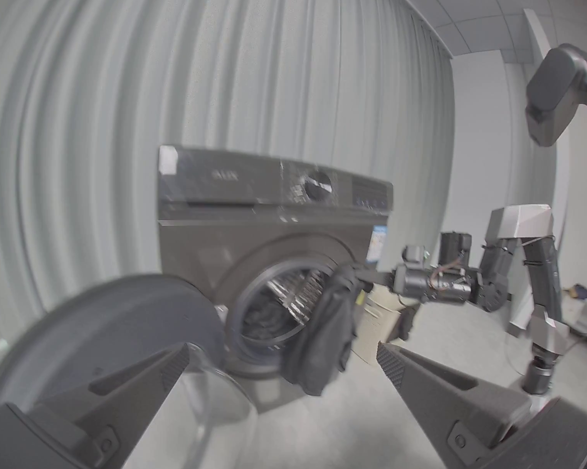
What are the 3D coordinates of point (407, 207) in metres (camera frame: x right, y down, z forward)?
(0.999, -0.244, 1.637)

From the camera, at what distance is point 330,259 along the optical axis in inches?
20.15

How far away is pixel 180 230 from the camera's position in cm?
30.7

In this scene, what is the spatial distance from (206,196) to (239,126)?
670 millimetres

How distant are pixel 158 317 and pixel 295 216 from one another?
0.303 meters

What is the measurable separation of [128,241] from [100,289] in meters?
0.753

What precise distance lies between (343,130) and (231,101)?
0.649m

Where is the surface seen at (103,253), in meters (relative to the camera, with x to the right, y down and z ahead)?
(-0.771, 0.070, 0.611)

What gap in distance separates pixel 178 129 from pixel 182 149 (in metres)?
0.558

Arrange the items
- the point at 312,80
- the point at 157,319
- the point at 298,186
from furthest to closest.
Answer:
1. the point at 312,80
2. the point at 298,186
3. the point at 157,319

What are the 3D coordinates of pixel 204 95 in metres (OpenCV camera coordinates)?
(-0.348, -0.574, 0.678)

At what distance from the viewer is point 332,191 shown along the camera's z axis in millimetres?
440

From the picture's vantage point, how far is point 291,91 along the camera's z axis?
2.854ft

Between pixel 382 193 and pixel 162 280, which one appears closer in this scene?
pixel 162 280

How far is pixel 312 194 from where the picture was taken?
0.398 meters

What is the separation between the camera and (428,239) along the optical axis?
79.33 inches

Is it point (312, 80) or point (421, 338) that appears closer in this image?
point (312, 80)

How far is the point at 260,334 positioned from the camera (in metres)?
0.610

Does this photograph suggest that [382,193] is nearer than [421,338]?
Yes

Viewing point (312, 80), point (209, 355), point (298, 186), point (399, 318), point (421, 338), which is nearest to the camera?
point (209, 355)

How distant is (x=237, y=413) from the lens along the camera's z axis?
252mm

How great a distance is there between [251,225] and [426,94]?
2.185 m

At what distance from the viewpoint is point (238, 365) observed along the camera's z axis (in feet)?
1.484
